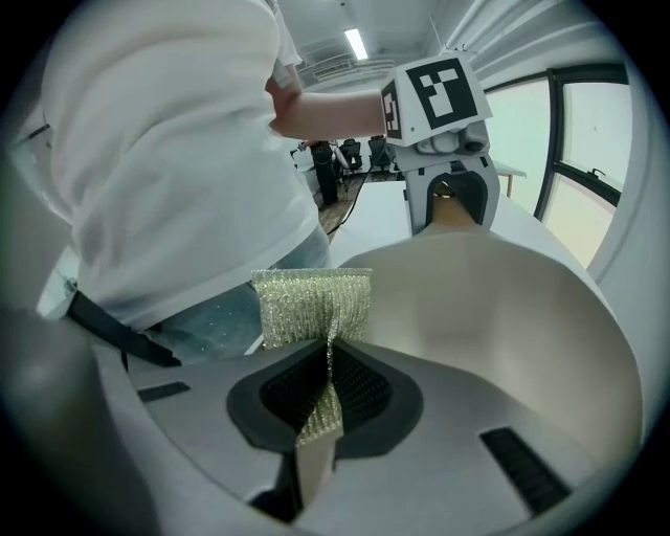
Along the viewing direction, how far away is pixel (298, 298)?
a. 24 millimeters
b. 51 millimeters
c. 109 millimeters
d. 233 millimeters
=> c
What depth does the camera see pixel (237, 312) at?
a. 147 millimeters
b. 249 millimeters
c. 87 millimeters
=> a
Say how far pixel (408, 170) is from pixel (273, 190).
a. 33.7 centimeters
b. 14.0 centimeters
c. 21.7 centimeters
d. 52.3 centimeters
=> b
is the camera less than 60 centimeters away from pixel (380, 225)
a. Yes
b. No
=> a
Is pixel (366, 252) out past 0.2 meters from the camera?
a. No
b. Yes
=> a
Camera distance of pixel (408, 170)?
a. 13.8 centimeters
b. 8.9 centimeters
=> a
